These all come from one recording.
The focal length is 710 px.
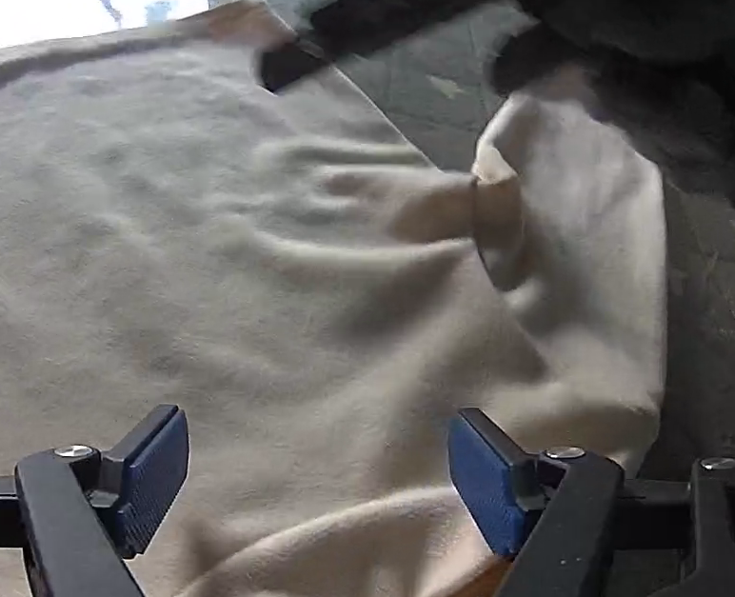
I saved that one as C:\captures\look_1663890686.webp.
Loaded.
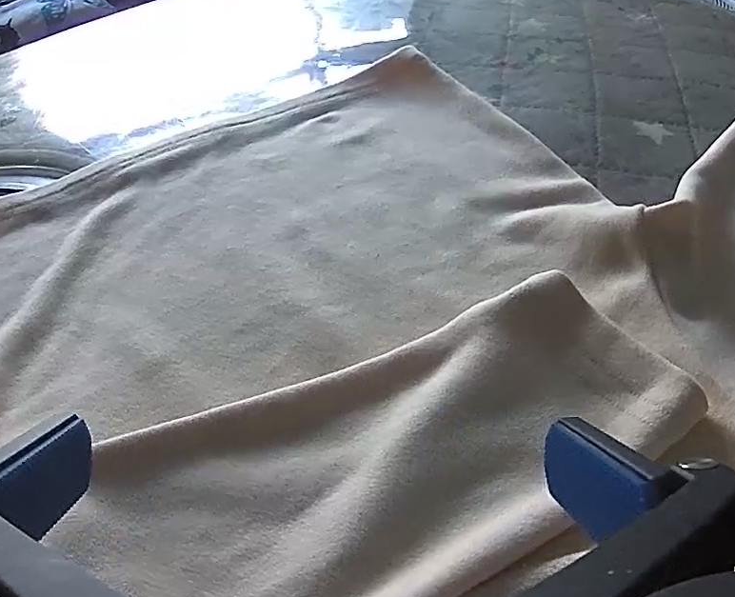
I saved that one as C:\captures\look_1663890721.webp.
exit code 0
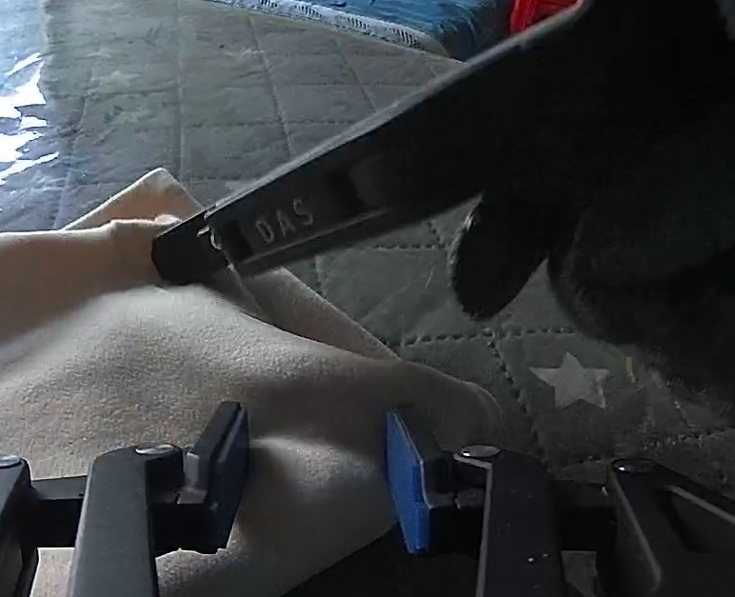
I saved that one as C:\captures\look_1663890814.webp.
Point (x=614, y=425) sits 0.205 m from the camera.
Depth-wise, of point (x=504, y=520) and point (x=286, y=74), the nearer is point (x=504, y=520).
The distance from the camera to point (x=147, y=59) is 0.421 m.
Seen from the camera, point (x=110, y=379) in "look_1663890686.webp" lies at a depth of 0.185 m.
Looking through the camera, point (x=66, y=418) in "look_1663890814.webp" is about 0.166 m away.
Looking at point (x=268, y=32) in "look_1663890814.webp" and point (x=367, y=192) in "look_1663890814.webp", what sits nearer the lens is point (x=367, y=192) in "look_1663890814.webp".
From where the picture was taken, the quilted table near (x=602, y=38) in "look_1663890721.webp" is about 0.435 m away.
